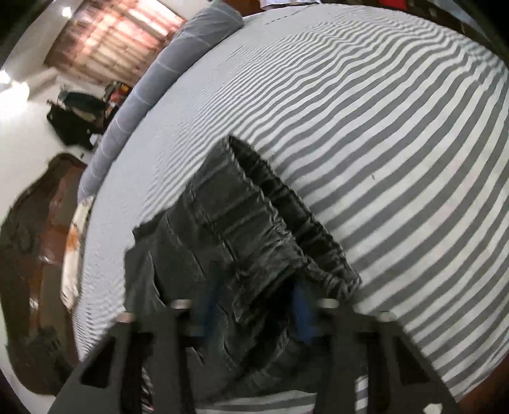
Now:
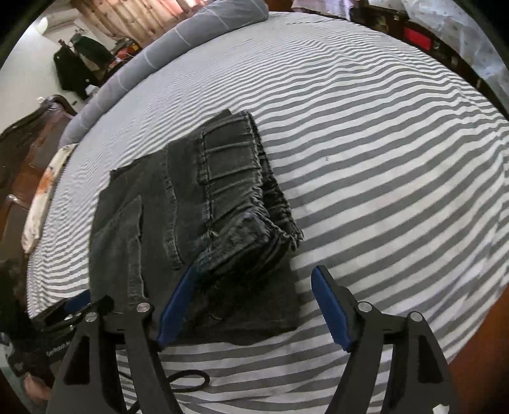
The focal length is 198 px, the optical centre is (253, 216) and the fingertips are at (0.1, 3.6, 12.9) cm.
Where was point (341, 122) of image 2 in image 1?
[372, 123]
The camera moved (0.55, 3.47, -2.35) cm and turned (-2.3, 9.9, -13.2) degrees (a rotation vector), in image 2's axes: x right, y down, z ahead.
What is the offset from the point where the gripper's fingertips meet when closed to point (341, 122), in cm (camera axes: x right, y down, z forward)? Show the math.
In image 1: (372, 123)
Lens distortion: too large to triangulate
Depth ≈ 17.3 cm
Right of the camera ≈ 9.1 cm
Down from the camera ≈ -9.8 cm
Offset = (right, down, depth) - fingertips = (9.1, -9.8, 17.3) - (0.1, 3.6, 12.9) = (9.0, -13.4, 4.4) cm
Is that point where the fingertips would close? no
